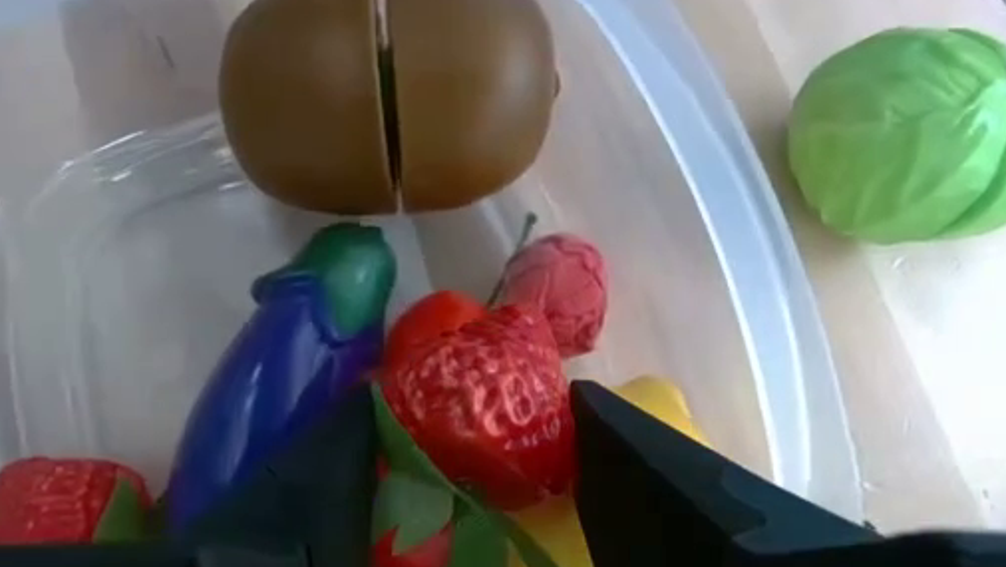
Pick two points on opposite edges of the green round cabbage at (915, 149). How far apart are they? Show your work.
Real size ≈ 4.6 cm
Opposite edges: (915, 28), (915, 241)
Size in pixels = 241 - 28 = 213 px
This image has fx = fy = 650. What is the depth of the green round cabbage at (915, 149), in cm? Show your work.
Depth = focal length * real size / size in pixels = 650 * 4.6 / 213 = 14.0 cm
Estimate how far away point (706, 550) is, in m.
0.06
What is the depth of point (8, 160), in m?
0.15
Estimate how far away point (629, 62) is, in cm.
17.1
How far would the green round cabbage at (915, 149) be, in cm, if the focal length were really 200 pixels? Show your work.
Depth = focal length * real size / size in pixels = 200 * 4.6 / 213 = 4.3 cm
